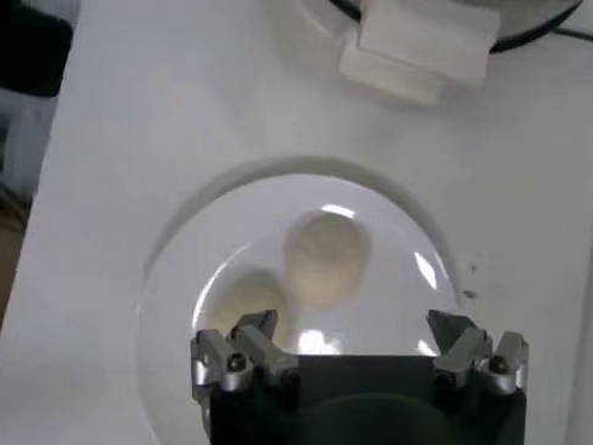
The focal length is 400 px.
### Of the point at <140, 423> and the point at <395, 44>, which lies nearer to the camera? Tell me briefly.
The point at <395, 44>, I think.

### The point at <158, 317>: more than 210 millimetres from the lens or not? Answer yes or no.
Yes

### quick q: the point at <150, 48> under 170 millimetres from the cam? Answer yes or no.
No

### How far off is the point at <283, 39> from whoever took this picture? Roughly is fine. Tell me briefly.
Around 410 millimetres.

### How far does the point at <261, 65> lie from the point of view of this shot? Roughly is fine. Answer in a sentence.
The point at <261, 65> sits about 408 millimetres away.

